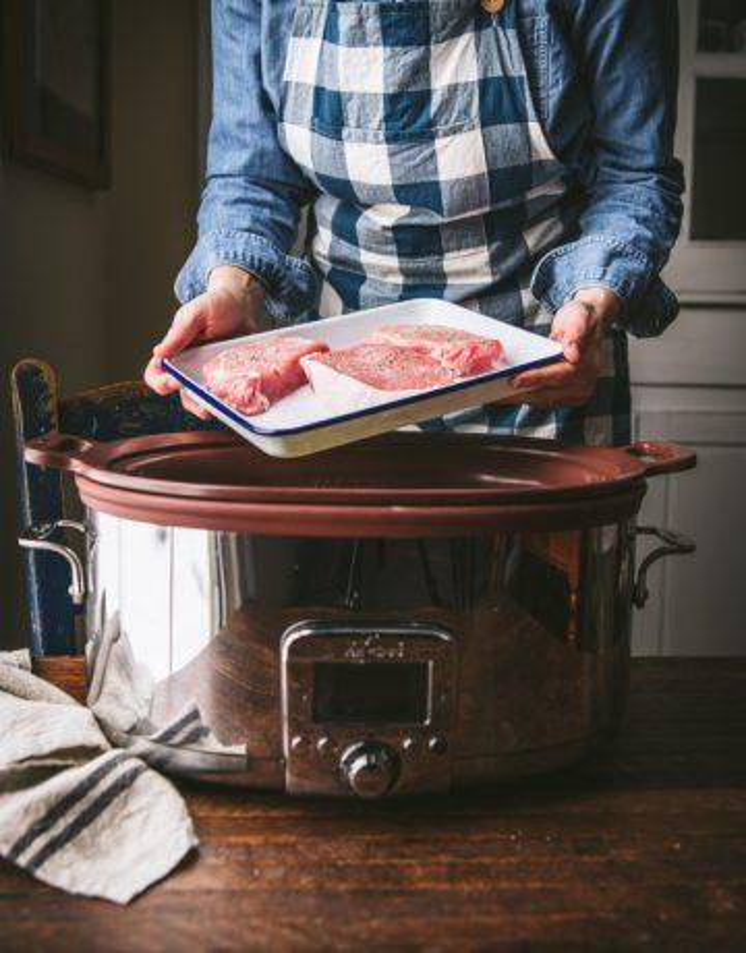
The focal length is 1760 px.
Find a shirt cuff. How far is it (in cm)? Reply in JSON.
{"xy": [612, 276], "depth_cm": 148.4}
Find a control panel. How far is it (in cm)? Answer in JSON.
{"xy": [367, 707], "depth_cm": 113.2}
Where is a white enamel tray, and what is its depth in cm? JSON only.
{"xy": [392, 415], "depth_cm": 123.4}
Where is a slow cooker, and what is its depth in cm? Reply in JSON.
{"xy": [361, 605], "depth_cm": 110.9}
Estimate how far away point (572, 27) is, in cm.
160.7
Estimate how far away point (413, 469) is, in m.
1.38
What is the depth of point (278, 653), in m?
1.12
